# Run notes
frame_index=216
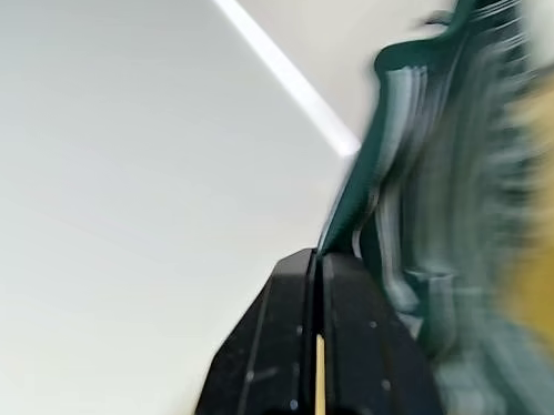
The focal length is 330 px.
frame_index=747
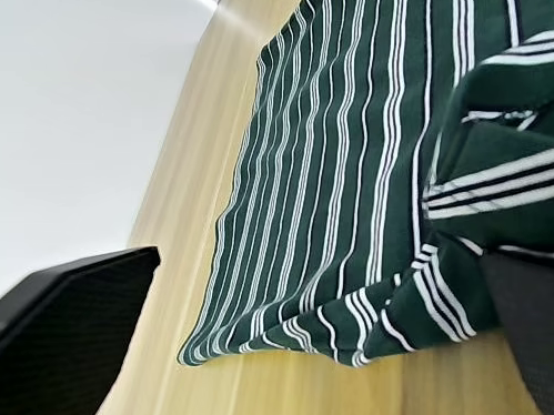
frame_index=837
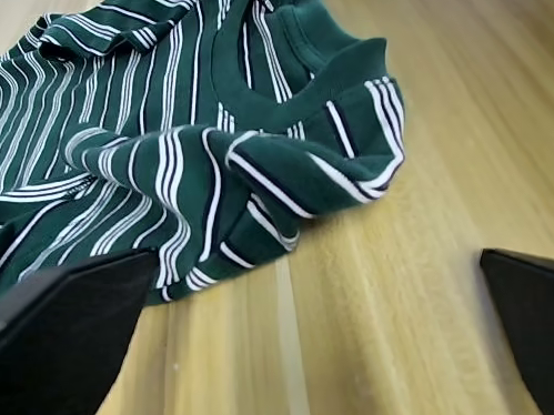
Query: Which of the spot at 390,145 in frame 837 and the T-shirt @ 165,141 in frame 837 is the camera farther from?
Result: the T-shirt @ 165,141 in frame 837
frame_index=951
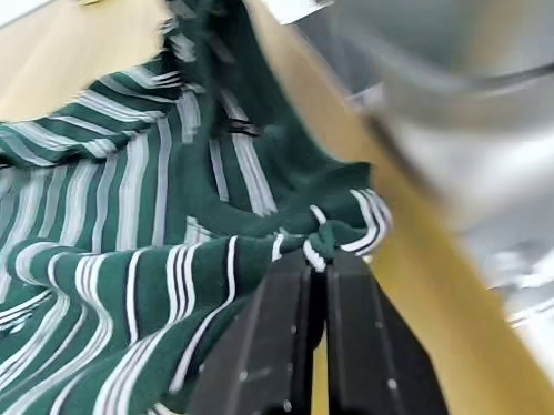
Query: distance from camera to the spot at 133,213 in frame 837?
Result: 154 mm
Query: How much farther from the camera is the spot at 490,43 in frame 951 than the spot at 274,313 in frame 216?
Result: 34 mm
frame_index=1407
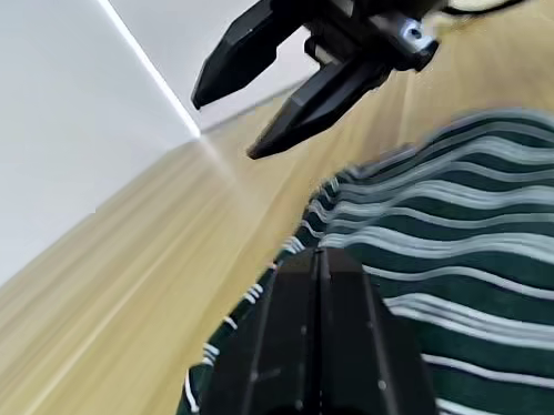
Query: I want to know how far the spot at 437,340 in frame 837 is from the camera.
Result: 88 mm
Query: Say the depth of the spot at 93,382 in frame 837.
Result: 74 mm
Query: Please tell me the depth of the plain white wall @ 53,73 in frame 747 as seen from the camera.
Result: 667 mm
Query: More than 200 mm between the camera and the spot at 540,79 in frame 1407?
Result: yes
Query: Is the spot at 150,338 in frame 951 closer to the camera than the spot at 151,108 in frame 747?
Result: yes
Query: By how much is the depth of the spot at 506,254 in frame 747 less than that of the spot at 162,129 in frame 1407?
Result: 822 mm
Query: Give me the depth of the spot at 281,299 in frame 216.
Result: 70 mm
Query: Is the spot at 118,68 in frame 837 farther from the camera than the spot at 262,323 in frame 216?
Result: yes
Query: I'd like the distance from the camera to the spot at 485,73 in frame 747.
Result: 84 mm
